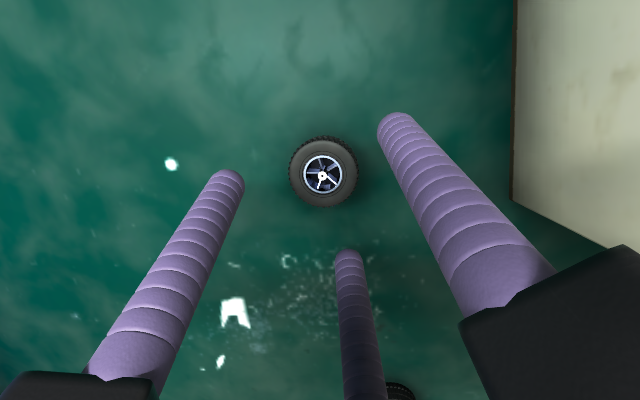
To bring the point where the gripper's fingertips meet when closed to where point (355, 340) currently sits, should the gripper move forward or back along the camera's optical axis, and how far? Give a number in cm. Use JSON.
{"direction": "back", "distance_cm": 2.8}

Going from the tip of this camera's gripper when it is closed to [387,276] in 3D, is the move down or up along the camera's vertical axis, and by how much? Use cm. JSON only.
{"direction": "down", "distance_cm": 6.0}

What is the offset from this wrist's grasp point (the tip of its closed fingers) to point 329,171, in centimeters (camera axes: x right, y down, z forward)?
(0.4, -1.4, 2.5)

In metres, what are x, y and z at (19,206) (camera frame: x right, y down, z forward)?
(-0.231, 0.005, 0.204)

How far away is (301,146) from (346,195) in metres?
0.04

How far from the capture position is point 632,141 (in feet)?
0.30

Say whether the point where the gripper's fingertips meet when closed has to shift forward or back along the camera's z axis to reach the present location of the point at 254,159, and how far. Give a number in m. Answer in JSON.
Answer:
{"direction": "forward", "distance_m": 0.035}

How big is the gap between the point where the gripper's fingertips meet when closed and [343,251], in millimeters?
40

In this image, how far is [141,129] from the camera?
0.579 feet

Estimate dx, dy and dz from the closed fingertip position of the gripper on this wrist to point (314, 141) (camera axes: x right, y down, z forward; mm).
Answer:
(-5, -28, 6)

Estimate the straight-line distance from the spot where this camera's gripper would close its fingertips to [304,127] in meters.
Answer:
0.05

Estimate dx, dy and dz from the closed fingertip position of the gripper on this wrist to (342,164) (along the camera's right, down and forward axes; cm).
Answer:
(1.1, -1.6, 0.9)

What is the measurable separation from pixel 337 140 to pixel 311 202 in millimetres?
39

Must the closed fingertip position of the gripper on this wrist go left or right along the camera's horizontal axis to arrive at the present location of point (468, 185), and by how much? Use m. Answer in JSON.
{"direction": "right", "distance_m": 0.033}

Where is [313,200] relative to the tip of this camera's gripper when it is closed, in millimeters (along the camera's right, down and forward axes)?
(-5, 4, 17)

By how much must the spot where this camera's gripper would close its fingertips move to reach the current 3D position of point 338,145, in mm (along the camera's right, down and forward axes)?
(9, -26, 6)

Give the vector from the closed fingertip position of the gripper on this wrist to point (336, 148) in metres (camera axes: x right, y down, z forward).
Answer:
(0.008, -0.024, 0.006)

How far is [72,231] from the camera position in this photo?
206 mm

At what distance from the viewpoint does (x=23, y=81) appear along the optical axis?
174mm

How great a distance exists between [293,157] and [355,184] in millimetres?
39
